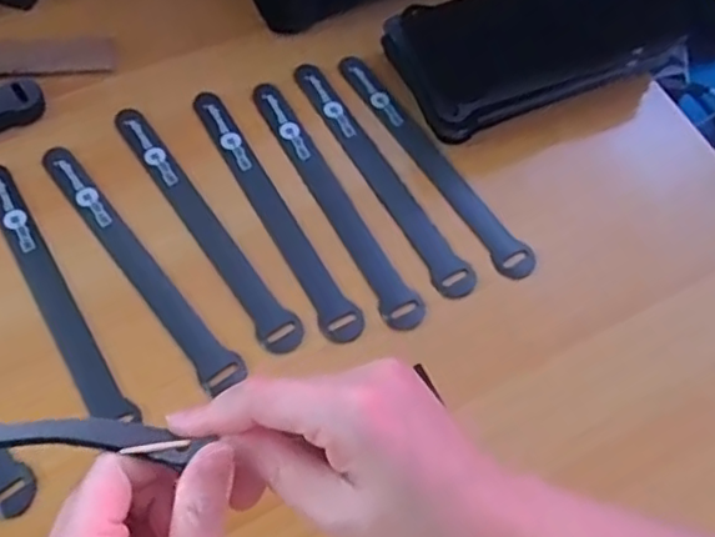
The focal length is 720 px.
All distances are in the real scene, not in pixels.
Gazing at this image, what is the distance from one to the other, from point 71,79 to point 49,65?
1.12 inches

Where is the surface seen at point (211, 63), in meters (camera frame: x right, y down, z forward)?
(-0.106, -0.149, 0.522)

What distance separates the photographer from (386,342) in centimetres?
42.9

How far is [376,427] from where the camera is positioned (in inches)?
10.02

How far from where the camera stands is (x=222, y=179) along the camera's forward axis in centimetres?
47.7

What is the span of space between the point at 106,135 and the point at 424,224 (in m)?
0.222

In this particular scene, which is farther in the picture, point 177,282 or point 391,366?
point 177,282

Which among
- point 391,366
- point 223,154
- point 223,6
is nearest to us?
point 391,366

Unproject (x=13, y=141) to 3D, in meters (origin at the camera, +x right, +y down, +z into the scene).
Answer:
(-0.228, -0.084, 0.477)

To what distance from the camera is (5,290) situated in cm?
42.8

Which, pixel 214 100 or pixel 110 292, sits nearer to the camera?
pixel 110 292

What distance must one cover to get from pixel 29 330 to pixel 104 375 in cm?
5.4

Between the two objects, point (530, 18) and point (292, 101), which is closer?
point (292, 101)

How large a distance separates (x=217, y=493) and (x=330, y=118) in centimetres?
31.3

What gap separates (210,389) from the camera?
409 millimetres

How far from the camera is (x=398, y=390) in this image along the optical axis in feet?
0.873

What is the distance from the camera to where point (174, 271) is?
17.33 inches

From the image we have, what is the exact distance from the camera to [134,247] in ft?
1.467

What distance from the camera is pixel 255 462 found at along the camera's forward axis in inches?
10.59

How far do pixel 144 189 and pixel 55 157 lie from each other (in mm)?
64

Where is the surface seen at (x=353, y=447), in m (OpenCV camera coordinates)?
(-0.001, 0.063, 0.253)

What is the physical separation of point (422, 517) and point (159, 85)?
371 millimetres

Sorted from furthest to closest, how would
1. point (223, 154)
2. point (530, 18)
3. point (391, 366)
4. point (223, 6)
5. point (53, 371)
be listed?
point (530, 18) → point (223, 6) → point (223, 154) → point (53, 371) → point (391, 366)
